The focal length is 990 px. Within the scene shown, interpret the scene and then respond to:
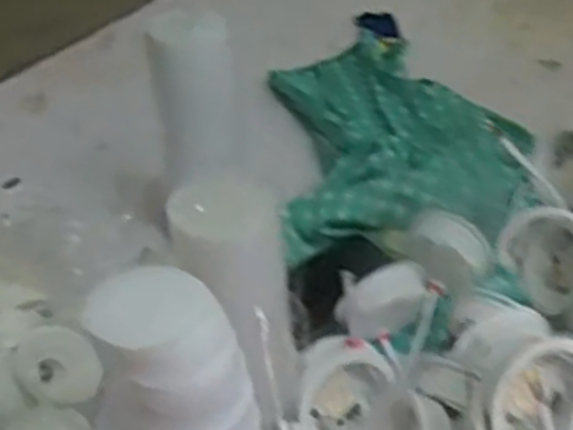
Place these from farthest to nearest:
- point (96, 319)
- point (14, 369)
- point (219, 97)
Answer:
1. point (219, 97)
2. point (14, 369)
3. point (96, 319)

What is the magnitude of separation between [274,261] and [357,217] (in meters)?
0.237

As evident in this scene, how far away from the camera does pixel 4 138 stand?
3.418 ft

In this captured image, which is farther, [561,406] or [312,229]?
[312,229]

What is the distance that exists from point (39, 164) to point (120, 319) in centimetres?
53.7

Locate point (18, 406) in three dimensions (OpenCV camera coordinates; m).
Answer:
(-0.179, 0.129, 0.672)

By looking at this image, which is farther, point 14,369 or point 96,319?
point 14,369

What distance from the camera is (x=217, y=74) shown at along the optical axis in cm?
75.5

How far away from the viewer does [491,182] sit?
0.843 metres

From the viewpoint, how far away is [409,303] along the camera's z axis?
0.738 meters

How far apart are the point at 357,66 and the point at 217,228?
510mm

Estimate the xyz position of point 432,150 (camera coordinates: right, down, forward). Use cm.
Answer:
(12.8, -5.6, 86.1)

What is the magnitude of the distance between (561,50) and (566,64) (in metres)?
0.031

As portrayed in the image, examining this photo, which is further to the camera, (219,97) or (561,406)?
(219,97)

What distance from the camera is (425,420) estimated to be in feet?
1.937

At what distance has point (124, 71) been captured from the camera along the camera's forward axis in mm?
1096

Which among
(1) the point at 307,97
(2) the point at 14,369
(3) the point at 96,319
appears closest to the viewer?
(3) the point at 96,319

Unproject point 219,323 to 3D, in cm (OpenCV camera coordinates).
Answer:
(-3.6, 5.8, 53.2)

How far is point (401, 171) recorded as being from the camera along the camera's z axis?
83.7 cm

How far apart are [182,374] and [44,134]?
1.921 ft

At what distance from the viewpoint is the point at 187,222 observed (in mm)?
566

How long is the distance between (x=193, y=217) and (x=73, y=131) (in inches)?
20.33

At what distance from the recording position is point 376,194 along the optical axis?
81.2 cm
